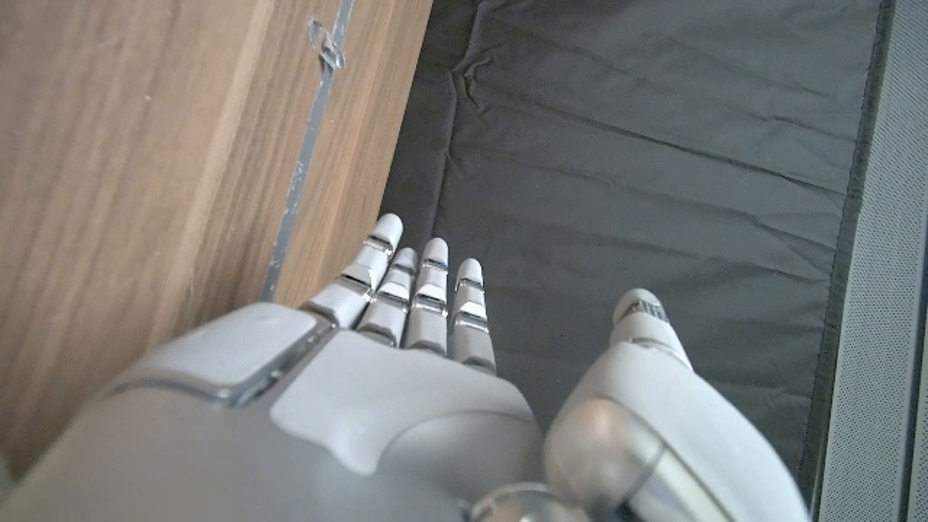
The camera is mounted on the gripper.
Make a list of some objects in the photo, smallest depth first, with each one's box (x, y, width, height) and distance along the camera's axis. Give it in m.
- wooden panel: [277, 0, 154, 306], 0.321 m
- black fabric sheet: [383, 0, 496, 471], 0.573 m

